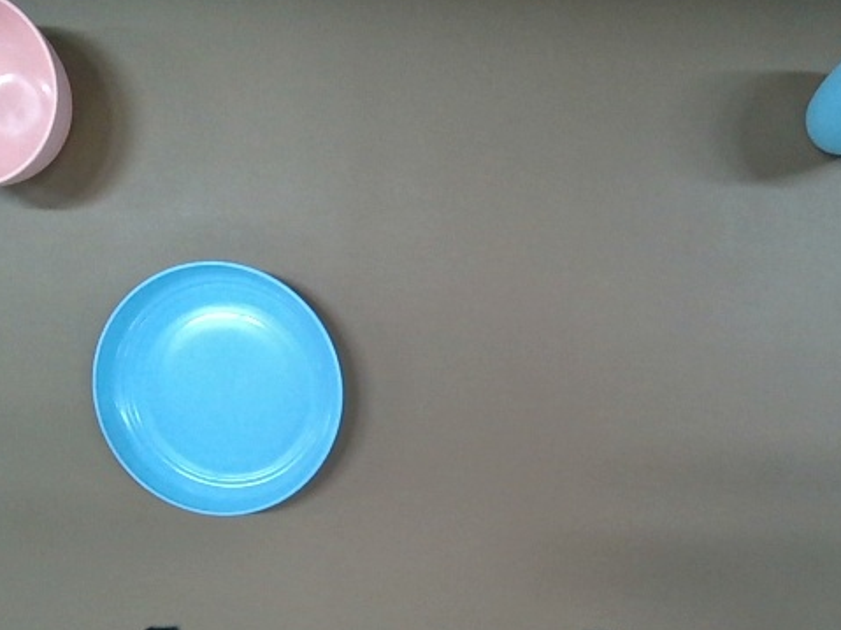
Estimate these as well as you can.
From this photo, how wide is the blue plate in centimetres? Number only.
19.8
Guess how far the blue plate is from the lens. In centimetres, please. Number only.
54.2
